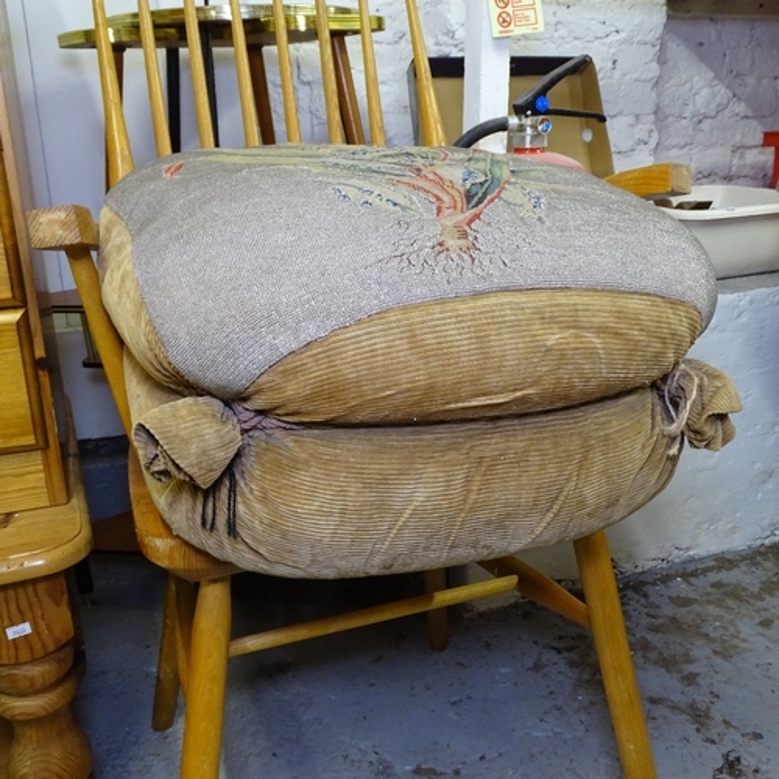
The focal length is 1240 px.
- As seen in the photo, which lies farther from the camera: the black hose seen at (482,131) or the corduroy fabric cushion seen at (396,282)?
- the black hose
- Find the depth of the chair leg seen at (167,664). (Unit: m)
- 1.54 m
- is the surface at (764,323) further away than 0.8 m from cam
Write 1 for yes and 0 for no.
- 1
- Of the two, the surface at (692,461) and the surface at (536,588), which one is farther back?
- the surface at (692,461)
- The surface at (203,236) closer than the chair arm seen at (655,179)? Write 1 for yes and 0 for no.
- 1
